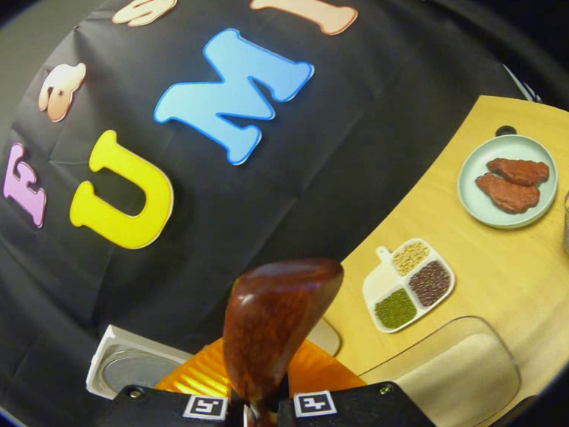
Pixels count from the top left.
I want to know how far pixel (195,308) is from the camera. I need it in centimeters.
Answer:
67.0 centimeters
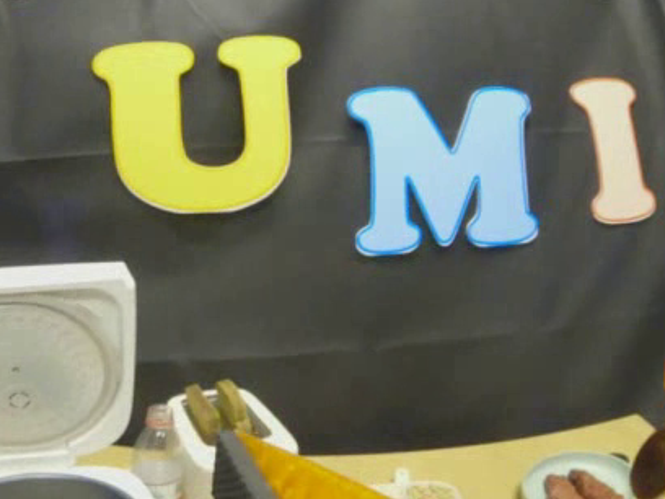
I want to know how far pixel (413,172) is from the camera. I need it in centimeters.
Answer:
93.4 centimeters
